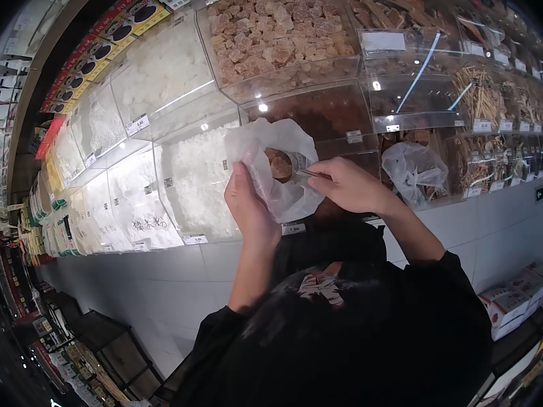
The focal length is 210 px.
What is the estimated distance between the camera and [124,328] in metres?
2.25

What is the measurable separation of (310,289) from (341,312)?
71mm

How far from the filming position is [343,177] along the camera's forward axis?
27.9cm

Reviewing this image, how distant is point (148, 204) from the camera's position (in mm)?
712

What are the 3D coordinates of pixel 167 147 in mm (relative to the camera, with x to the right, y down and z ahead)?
(-380, -209, 684)

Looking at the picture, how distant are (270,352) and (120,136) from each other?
0.78m

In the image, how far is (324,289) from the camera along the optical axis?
1.008 ft

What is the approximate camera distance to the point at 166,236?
722 millimetres

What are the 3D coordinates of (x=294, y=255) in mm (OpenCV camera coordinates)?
(54, 123, 483)

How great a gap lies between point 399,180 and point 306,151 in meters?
0.34

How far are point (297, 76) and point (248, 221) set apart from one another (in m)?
0.39

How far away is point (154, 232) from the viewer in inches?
28.62

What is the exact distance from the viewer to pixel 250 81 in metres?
0.44

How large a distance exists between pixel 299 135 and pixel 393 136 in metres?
0.45

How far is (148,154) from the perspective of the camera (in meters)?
0.65

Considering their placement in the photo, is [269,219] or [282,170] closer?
[269,219]

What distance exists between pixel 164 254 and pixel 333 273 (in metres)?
1.97

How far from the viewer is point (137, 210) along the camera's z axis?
0.73 meters

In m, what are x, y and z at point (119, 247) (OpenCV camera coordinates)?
(-0.738, 0.210, 0.805)
